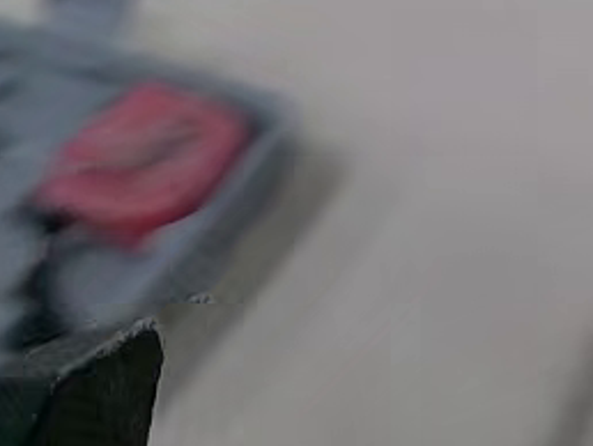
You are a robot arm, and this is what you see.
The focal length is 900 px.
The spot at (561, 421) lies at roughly 21 cm from the camera.
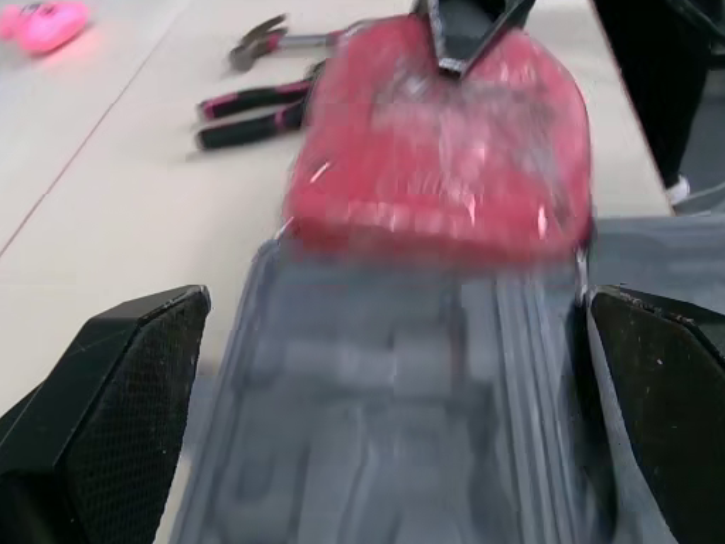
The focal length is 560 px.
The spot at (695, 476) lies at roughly 7 cm from the camera.
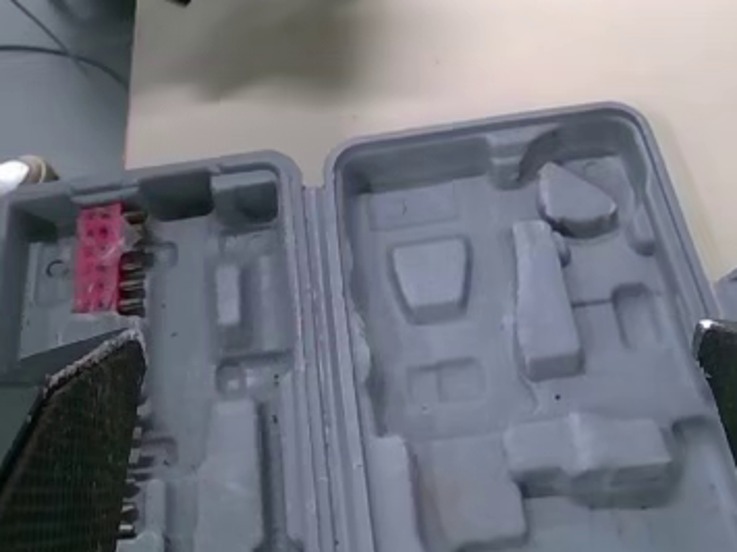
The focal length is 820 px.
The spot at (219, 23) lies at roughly 37 cm from the camera.
